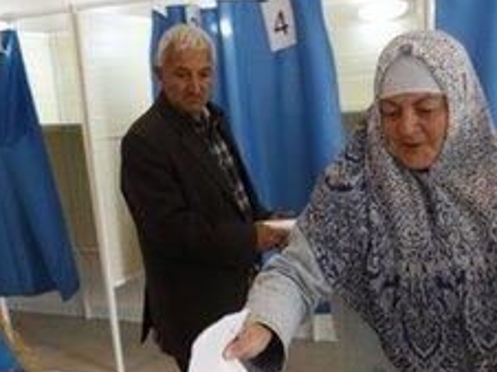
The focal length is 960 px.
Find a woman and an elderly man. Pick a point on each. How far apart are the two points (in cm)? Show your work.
Woman: at (414, 247), depth ≈ 186.7 cm
Elderly man: at (192, 201), depth ≈ 279.9 cm
Difference across the image ≈ 48.2 cm
Depth difference = 279.9 − 186.7 = 93.2 cm
Total distance = √(difference across the image² + depth difference²) = √(48.2² + 93.2²) = 104.9 cm
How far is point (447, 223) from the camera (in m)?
1.856
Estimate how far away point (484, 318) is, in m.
1.871
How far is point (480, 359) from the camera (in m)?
1.897
